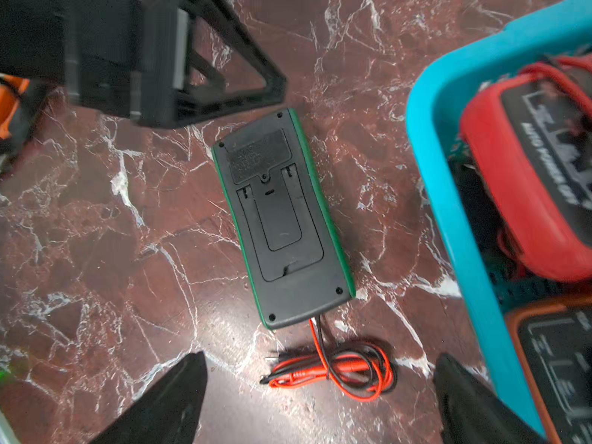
fingertip plane to the green multimeter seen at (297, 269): 10 centimetres
the teal basket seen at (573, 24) left-right offset from the fingertips: 13 centimetres to the right
the green multimeter side relative to gripper (left/right): left
jaw tips to the teal basket forward along the gripper's axis: 9 centimetres
